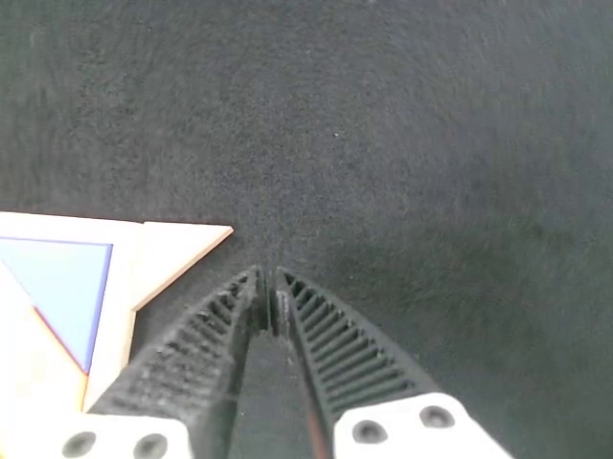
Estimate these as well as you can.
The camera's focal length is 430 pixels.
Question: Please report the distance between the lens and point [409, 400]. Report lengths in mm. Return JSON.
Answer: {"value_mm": 83}

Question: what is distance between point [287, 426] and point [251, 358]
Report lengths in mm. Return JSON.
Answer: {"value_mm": 28}

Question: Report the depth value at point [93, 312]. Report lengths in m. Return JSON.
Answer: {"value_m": 0.164}

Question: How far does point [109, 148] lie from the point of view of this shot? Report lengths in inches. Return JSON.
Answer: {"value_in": 7.5}

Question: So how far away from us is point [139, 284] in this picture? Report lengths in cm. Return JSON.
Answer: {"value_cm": 16.8}

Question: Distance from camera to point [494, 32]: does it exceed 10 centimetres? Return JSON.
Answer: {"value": true}

